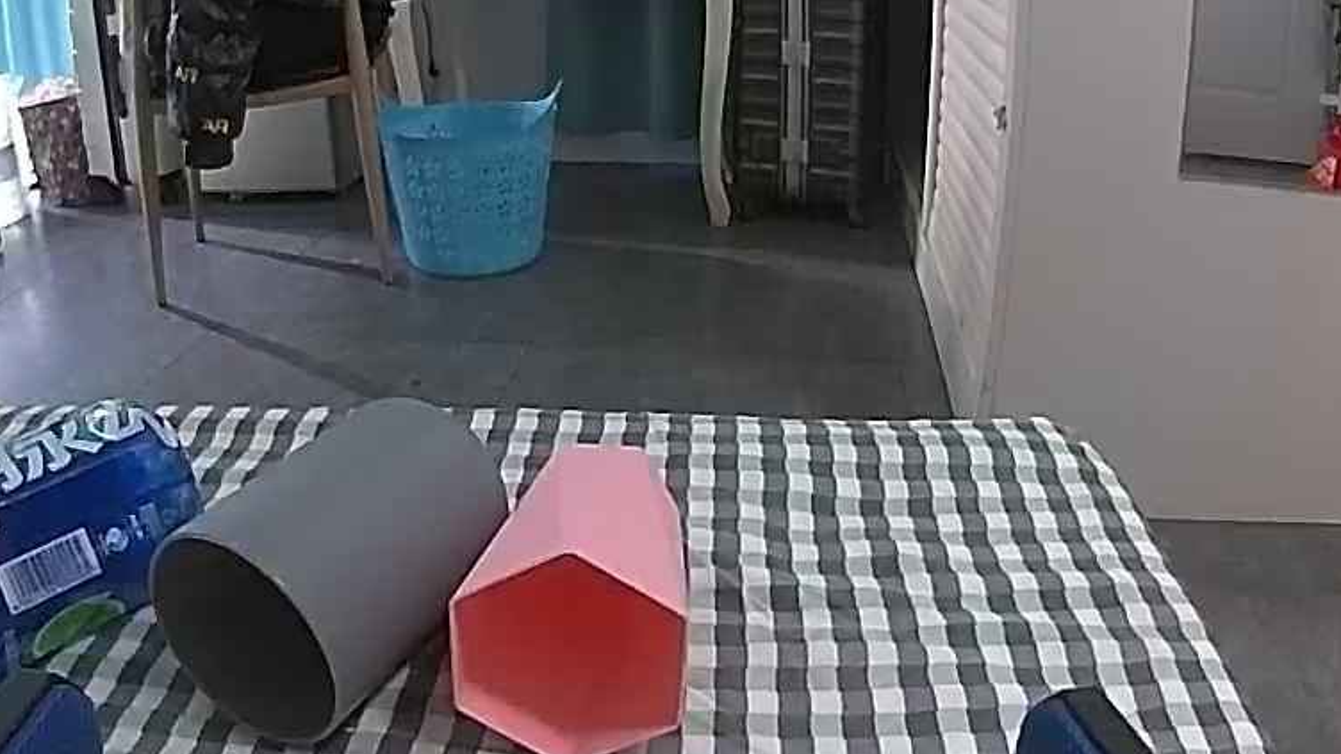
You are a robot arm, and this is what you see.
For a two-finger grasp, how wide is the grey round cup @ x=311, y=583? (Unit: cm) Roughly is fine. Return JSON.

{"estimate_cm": 7}

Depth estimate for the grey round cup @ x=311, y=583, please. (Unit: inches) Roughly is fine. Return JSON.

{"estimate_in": 11}

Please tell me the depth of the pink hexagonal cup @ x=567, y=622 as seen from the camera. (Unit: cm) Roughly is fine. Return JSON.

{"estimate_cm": 28}

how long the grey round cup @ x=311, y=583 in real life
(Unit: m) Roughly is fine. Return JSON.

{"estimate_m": 0.12}

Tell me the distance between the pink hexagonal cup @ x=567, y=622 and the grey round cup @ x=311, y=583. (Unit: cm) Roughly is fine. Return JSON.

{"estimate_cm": 7}

